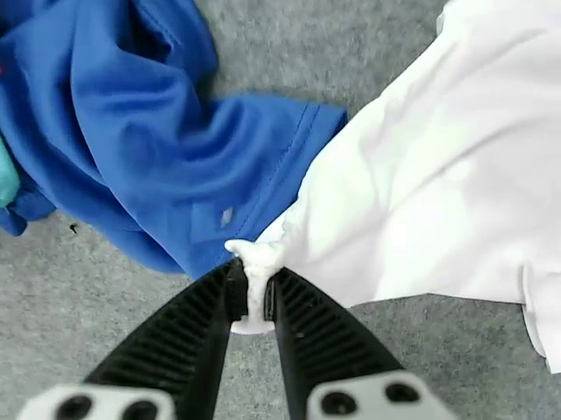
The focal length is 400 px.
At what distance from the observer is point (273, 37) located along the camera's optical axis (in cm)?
20.0

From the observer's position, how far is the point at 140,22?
0.574ft

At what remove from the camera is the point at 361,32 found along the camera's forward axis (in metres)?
0.201

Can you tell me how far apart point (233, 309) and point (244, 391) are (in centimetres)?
17.0

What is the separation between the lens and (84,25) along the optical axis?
157 millimetres

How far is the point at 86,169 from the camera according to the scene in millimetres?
195

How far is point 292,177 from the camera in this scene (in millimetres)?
199

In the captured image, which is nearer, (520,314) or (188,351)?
(188,351)

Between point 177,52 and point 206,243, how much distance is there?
0.092 metres

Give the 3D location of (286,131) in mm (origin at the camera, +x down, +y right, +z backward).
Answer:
(-35, 8, -191)

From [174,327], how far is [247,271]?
35 mm

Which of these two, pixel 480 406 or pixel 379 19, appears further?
pixel 480 406

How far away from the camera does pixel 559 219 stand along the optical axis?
19.7 centimetres

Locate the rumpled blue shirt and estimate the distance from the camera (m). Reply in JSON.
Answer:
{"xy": [131, 140], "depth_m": 0.176}

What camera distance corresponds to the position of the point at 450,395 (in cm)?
27.0

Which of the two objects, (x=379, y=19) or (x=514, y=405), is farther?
(x=514, y=405)

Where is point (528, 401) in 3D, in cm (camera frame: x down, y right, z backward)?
(13.5, 17.7, -27.3)

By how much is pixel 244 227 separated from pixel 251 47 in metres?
0.091
